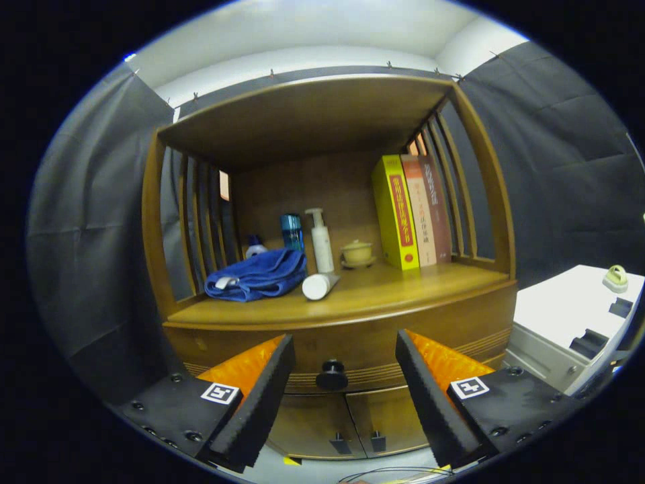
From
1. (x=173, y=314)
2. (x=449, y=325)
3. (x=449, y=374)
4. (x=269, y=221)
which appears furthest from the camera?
(x=269, y=221)

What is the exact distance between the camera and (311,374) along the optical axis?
9.61 inches

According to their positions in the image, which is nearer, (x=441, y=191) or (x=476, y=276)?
(x=476, y=276)

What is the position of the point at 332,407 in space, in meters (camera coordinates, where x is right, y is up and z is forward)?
(0.006, -0.280, 0.238)

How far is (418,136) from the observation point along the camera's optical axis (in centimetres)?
48.3

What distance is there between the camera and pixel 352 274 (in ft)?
1.57

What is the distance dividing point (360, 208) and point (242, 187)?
374mm

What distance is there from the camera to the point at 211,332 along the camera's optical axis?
26.1 centimetres

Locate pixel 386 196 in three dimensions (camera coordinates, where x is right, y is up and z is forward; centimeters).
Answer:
(14.1, 11.7, 46.6)

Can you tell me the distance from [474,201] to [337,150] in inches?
29.12

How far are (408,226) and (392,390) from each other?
35.5 cm

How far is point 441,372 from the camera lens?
7.9 centimetres

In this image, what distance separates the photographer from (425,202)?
43.1 centimetres

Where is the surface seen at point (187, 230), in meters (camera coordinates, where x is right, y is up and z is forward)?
(-0.282, 0.031, 0.398)

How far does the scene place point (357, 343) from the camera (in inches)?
9.47

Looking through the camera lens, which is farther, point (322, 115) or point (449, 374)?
point (322, 115)

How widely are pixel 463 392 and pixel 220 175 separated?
0.72 metres

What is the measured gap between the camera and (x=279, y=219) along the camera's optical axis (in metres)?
0.63

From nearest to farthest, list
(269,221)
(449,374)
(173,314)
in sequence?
1. (449,374)
2. (173,314)
3. (269,221)

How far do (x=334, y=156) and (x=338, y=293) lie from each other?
481mm

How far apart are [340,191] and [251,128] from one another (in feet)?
1.06

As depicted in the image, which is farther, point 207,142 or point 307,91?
point 207,142

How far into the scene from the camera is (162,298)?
0.29m
